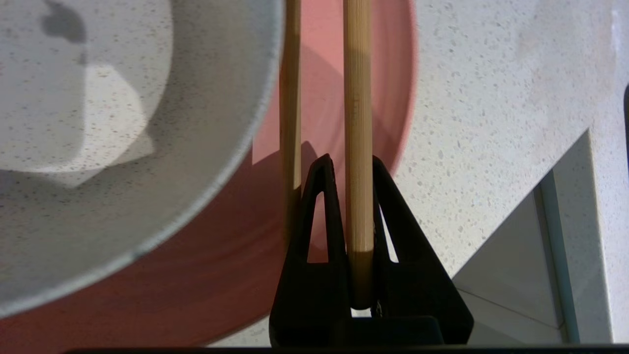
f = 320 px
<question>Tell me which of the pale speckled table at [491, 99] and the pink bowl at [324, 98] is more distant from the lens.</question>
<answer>The pale speckled table, I'd say.</answer>
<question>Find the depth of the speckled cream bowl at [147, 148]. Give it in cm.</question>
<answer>Somewhere near 10.8 cm.</answer>
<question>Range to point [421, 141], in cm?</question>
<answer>About 18.3 cm from the camera.</answer>
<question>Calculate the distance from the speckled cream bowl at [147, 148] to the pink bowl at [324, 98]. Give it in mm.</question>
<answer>The distance is about 75 mm.</answer>
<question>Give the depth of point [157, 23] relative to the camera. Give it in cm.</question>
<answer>Its depth is about 10.8 cm.</answer>
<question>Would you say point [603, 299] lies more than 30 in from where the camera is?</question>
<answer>no</answer>
